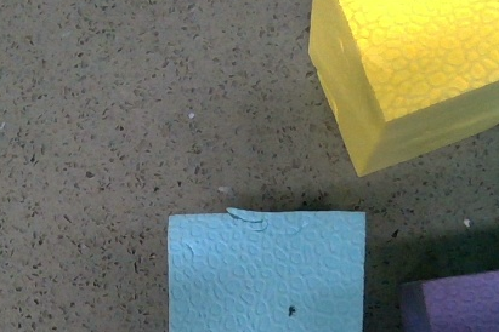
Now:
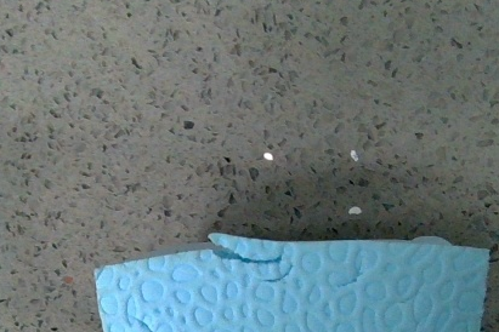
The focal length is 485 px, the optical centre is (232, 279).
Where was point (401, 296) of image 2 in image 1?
moved
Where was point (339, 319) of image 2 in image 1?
moved
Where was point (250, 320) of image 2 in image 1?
moved
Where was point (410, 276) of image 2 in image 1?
moved
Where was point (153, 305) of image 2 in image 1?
moved
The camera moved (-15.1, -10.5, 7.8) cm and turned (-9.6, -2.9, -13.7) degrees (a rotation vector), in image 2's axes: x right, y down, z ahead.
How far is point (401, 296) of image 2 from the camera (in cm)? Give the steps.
Same point in image 1: it moved, so can't triangulate
Depth ≈ 7.1 cm
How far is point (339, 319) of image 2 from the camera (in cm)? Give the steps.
Same point in image 1: it moved, so can't triangulate
Depth ≈ 7.3 cm
